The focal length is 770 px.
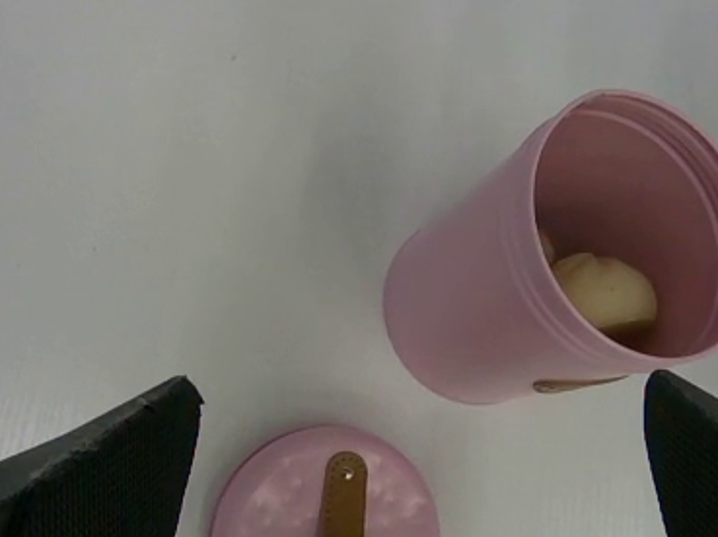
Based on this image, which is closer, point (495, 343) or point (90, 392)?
point (495, 343)

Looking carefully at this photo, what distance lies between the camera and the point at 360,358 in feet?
1.277

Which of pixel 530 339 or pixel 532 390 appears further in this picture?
pixel 532 390

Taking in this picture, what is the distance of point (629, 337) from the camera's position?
320 millimetres

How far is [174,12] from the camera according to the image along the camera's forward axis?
0.409 metres

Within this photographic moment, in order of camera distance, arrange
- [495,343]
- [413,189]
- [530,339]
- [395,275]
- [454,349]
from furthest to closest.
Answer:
1. [413,189]
2. [395,275]
3. [454,349]
4. [495,343]
5. [530,339]

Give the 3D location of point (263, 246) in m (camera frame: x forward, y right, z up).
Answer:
(0.390, -0.047, 0.011)

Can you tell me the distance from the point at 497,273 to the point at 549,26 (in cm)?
25.9

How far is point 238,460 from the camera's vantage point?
0.359 metres

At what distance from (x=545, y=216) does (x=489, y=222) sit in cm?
9.1

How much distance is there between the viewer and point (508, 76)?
18.11 inches

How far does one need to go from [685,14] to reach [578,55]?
0.103 meters

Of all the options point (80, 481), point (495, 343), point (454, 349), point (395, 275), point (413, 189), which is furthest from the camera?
point (413, 189)

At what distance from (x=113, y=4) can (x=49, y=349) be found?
7.00 inches

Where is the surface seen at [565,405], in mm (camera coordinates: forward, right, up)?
(414, 115, -76)

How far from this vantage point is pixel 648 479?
16.44 inches

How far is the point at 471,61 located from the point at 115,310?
0.813 feet

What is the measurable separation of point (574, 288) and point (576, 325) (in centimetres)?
6.6

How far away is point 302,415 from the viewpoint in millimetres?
373

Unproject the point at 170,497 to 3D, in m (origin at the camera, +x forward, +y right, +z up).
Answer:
(0.134, -0.033, -0.040)

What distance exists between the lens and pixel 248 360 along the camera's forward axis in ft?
1.224

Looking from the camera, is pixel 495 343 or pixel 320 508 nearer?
pixel 495 343

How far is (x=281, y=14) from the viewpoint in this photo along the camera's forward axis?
0.426 m
